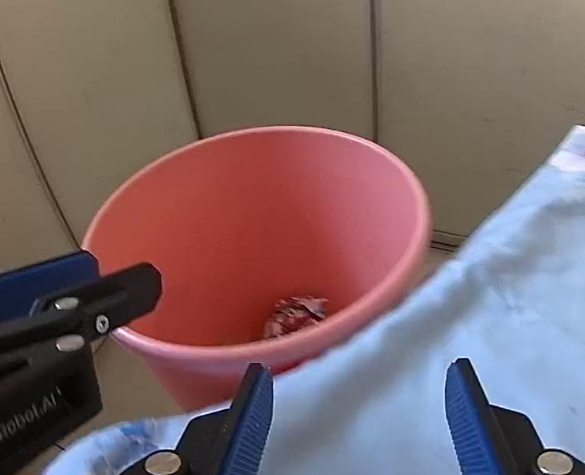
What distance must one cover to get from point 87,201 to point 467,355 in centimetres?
68.3

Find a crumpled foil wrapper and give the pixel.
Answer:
[295, 317]

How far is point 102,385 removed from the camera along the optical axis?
2.512 ft

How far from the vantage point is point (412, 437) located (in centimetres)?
18.4

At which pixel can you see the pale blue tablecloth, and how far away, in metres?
[511, 282], 0.235 metres

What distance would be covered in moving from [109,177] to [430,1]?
58.1 centimetres

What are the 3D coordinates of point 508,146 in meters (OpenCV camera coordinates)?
(0.341, -0.149, 0.692)

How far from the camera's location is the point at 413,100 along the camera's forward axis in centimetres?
72.0

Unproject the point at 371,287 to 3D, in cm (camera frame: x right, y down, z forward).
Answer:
(6.7, 4.3, 40.3)

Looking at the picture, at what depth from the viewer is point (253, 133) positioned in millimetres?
377

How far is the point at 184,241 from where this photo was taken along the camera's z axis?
39.1 cm

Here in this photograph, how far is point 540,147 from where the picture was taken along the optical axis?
0.666 metres

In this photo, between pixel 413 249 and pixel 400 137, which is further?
pixel 400 137

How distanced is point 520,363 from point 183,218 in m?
0.279

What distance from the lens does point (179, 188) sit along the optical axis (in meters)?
0.374

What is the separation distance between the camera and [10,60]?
21.07 inches

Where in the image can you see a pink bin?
(171,204)

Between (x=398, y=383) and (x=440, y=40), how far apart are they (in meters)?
0.585

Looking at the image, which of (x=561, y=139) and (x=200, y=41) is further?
(x=200, y=41)

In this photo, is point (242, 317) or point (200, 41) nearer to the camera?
point (242, 317)
